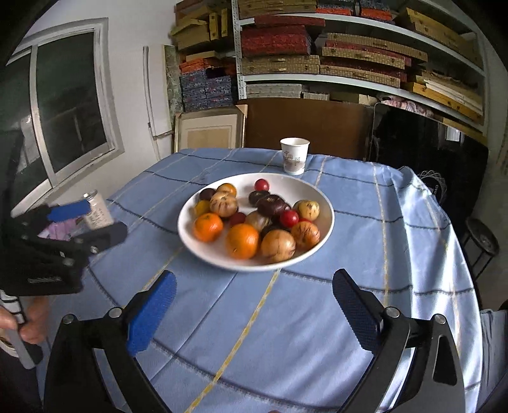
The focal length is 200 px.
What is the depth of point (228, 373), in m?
0.15
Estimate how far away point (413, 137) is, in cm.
80.7
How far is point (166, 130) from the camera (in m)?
1.44
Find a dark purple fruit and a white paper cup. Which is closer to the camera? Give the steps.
Dark purple fruit: pixel (205, 192), depth ~ 35.0 cm
White paper cup: pixel (295, 148), depth ~ 44.2 cm
Depths: 35.0 < 44.2
Closer to the camera: dark purple fruit
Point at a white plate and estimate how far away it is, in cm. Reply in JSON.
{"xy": [293, 190], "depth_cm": 38.8}
